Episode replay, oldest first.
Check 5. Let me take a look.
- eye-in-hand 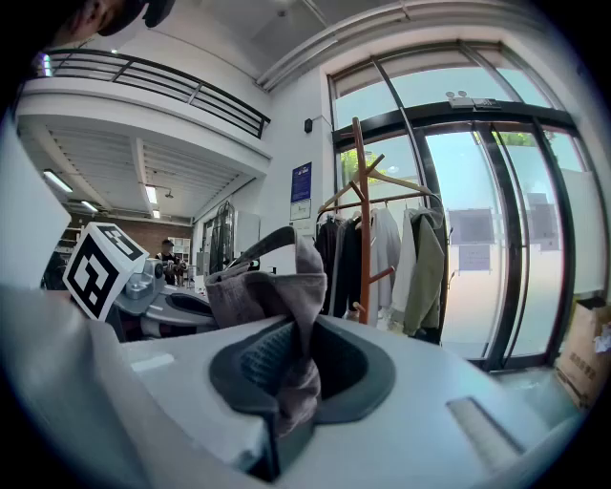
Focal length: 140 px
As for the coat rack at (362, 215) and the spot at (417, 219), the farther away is the spot at (417, 219).
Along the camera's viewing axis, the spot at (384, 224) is 84 centimetres out.
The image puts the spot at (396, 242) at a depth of 93 centimetres.
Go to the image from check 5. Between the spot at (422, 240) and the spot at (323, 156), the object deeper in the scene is the spot at (323, 156).
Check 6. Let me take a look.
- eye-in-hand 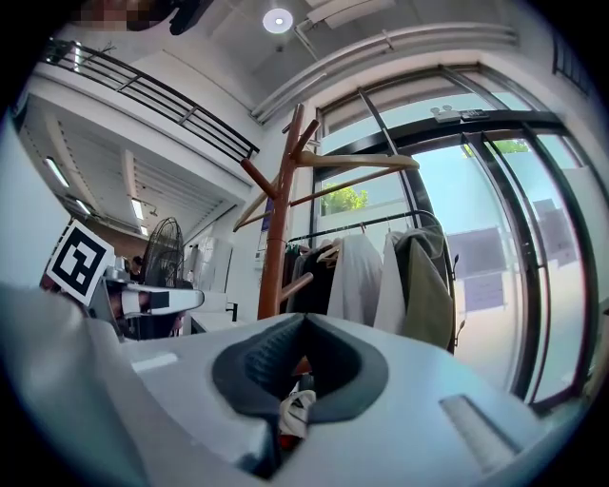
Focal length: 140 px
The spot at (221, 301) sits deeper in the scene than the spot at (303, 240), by 43 centimetres.
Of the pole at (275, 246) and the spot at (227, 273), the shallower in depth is the pole at (275, 246).
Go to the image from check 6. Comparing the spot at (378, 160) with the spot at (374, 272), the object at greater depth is the spot at (374, 272).
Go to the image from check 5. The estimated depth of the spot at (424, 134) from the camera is 95 centimetres.
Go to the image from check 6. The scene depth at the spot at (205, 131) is 163 centimetres.
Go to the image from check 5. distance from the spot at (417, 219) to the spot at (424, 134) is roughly 111 centimetres
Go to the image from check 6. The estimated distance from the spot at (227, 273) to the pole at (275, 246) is 180 centimetres.
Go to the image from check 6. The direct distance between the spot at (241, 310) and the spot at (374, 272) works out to 130 centimetres.
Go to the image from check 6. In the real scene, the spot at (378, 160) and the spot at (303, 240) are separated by 82 centimetres, point to point.
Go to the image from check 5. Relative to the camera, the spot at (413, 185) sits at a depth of 39 centimetres.
